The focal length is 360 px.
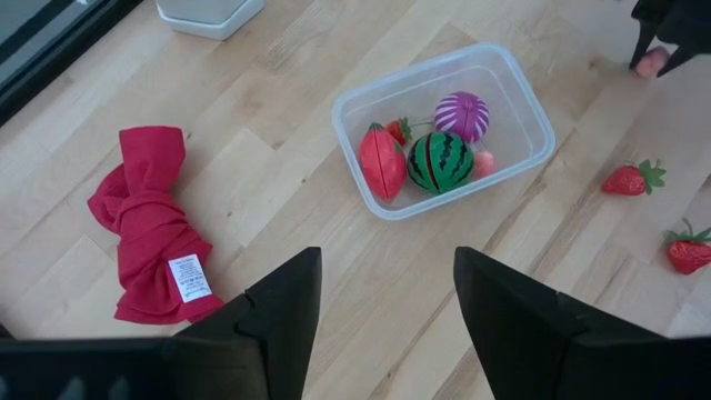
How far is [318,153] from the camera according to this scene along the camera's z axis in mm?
391

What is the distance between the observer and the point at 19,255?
1.210ft

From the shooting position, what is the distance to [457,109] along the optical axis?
354 mm

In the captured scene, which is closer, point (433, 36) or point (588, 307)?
point (588, 307)

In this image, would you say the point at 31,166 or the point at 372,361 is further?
the point at 31,166

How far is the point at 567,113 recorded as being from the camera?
0.400m

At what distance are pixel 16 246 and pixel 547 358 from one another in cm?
49.7

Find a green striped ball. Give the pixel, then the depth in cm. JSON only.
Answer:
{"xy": [439, 162], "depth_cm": 32.5}

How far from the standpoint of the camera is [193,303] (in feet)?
1.024

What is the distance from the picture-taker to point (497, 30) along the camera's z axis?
1.383 ft

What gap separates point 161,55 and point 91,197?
0.179 m

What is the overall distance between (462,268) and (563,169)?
35.0 centimetres

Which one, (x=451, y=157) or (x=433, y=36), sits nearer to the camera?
(x=451, y=157)

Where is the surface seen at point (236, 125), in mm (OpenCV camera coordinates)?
(-135, -87, 397)

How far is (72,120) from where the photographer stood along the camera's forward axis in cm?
39.8

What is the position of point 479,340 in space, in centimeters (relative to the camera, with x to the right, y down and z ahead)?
(3.0, 3.4, 8.9)

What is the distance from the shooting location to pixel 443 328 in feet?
1.161

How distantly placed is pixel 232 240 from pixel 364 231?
13.7 centimetres

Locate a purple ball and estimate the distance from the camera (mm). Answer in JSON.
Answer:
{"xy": [461, 115], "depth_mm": 352}
